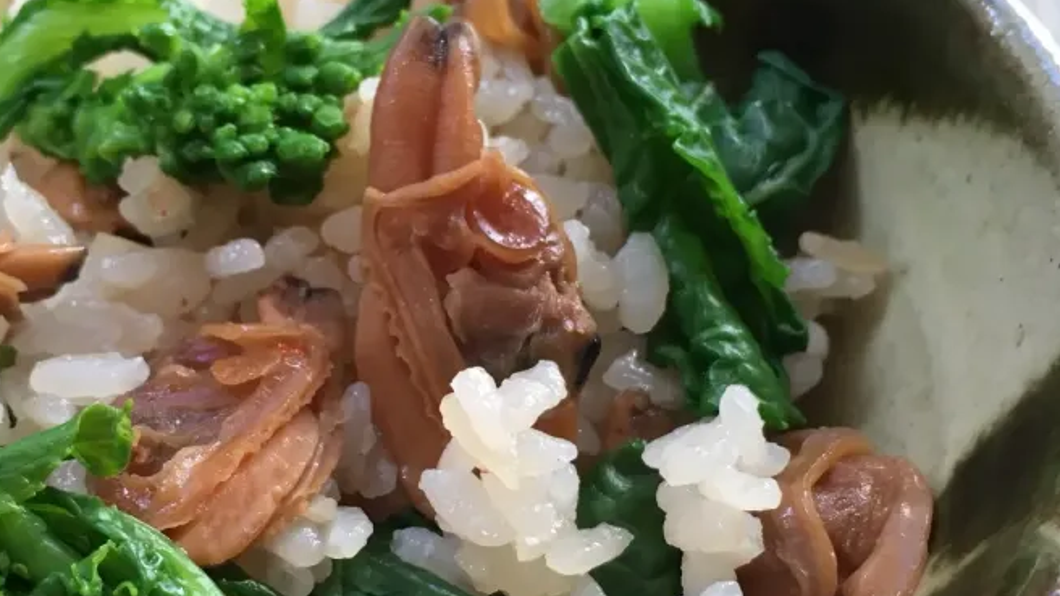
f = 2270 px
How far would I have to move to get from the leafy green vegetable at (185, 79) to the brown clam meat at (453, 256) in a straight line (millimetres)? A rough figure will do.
The leafy green vegetable at (185, 79) and the brown clam meat at (453, 256) are 28 mm apart.
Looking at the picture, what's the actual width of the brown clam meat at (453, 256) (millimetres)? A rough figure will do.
The brown clam meat at (453, 256) is approximately 16 mm in width.
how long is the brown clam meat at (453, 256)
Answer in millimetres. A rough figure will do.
At its longest, the brown clam meat at (453, 256) measures roughly 37 mm.
